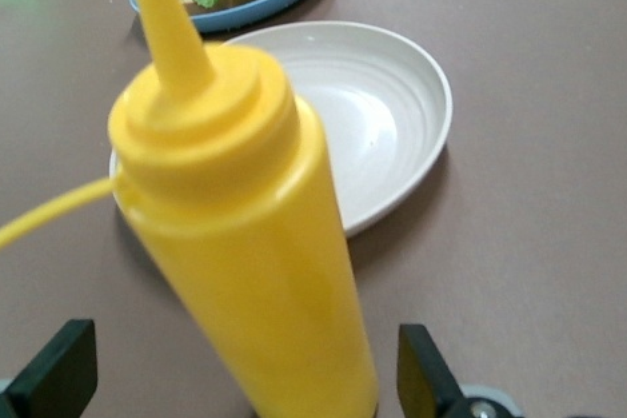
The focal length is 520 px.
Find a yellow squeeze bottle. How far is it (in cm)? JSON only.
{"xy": [224, 184], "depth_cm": 9.1}
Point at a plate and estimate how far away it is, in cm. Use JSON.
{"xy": [239, 16], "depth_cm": 42.1}
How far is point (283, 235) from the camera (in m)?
0.100
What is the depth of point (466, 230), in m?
0.243
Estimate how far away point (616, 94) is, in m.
0.287
